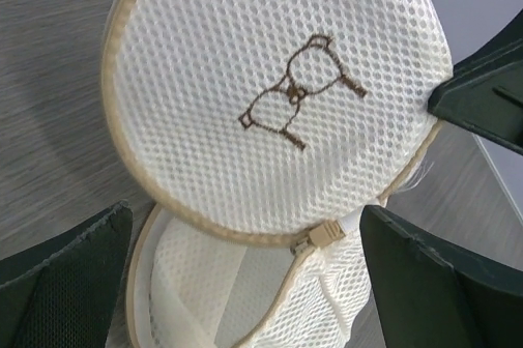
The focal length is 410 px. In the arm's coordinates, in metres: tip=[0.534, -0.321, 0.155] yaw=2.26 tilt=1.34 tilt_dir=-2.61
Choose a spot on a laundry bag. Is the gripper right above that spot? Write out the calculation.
Laundry bag: pixel (274, 59)
Spot straight below the gripper: (137, 261)
Error right in the image ≈ 0.009 m
Error up in the image ≈ 0.068 m
Image right, in the arm's axes = (cos(yaw), sin(yaw)) = (cos(2.26), sin(2.26)) = (-0.636, 0.772)
Image up, in the arm's axes = (-sin(yaw), cos(yaw)) = (-0.772, -0.636)
Move = error right × image right + error up × image up = 0.009 × (-0.636, 0.772) + 0.068 × (-0.772, -0.636) = (-0.058, -0.036) m
Target = tip + move = (0.534, -0.321) + (-0.058, -0.036) = (0.476, -0.357) m
Distance to move = √((-0.058)² + (-0.036)²) = 0.068 m
Lined up (within 0.02 m)? 0.068 ≥ 0.02, so no
